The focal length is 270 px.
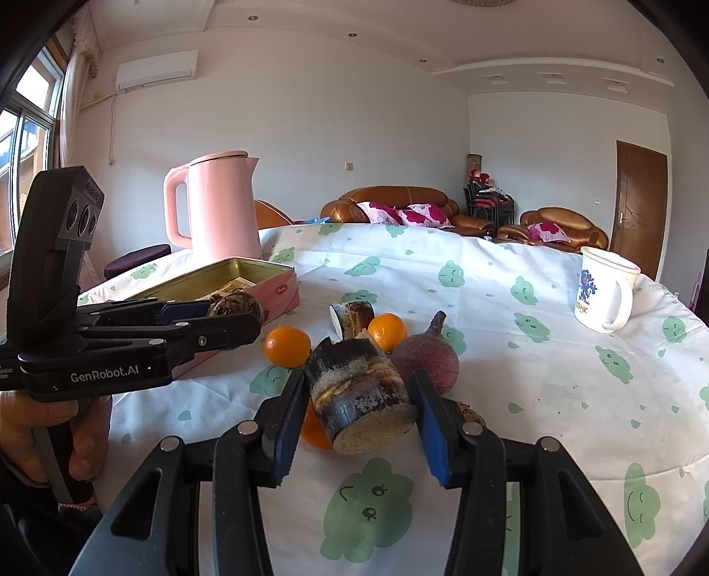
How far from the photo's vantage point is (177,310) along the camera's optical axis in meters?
0.159

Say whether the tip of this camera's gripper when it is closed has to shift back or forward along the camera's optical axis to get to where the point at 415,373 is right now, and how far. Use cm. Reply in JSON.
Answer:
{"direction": "back", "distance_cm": 2.1}

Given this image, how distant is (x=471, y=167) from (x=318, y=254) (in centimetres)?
461.8

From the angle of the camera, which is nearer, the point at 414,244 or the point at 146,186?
the point at 414,244

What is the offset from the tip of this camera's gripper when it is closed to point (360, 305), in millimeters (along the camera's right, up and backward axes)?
(1, 37, -128)

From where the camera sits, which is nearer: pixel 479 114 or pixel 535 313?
pixel 535 313

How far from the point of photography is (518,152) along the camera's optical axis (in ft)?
10.651

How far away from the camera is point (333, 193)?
2855 mm

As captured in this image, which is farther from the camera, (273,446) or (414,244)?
(414,244)

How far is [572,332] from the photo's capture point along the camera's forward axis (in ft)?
0.844

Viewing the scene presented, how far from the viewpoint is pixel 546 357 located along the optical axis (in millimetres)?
219

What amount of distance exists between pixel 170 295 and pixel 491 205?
13.484ft

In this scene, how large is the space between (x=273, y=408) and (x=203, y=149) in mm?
2702

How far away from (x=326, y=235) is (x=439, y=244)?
8.56 inches

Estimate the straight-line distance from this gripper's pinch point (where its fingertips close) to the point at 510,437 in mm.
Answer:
115

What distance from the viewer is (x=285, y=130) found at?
2277 mm

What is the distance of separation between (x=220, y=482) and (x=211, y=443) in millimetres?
23

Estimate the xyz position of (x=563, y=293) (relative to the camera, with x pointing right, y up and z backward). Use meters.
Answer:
(0.323, 0.019, -0.338)

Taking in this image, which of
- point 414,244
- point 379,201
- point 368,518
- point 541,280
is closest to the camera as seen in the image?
point 368,518

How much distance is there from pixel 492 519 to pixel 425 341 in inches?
5.54

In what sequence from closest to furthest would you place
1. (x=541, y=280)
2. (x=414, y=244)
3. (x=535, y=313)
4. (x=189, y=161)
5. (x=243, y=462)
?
(x=243, y=462), (x=535, y=313), (x=541, y=280), (x=414, y=244), (x=189, y=161)

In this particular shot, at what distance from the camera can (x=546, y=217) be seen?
9.663 ft

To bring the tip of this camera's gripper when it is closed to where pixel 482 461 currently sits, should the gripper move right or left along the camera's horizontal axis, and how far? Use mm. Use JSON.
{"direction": "right", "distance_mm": 33}

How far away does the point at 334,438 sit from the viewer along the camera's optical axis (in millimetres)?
88

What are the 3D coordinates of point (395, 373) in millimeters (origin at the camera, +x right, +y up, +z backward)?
(14, -26, -101)

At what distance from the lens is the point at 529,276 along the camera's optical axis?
0.370 m

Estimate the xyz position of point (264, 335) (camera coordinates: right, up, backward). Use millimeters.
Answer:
(-98, -32, -274)
